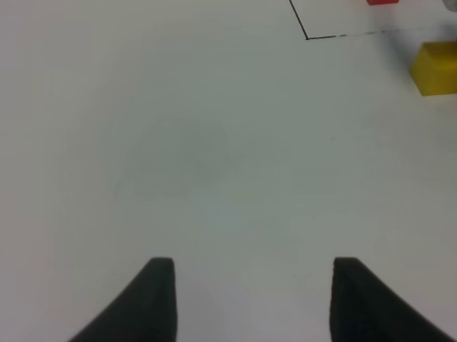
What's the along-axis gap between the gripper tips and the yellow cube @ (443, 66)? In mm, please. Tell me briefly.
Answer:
Around 370 millimetres forward.
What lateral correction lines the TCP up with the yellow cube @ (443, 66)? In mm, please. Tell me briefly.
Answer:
Estimate: 197 millimetres right.
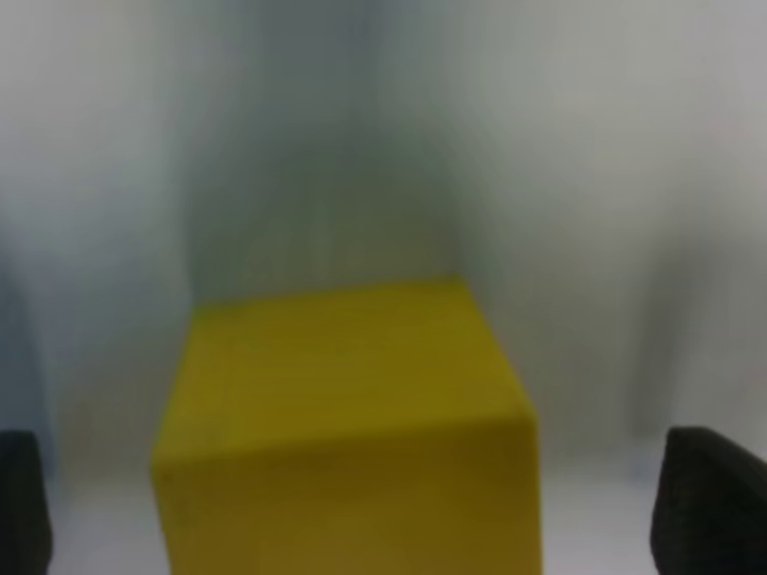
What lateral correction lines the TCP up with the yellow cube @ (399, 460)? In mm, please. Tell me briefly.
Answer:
Estimate: 3 millimetres right.
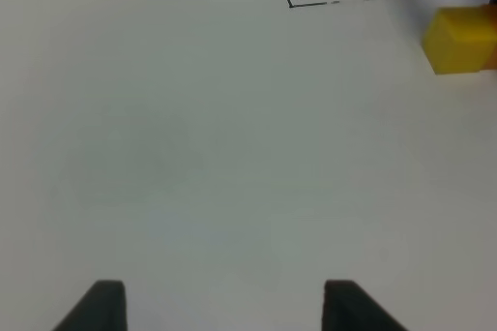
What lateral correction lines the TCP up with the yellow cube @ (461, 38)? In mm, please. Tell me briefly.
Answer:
Estimate: 198 millimetres right.
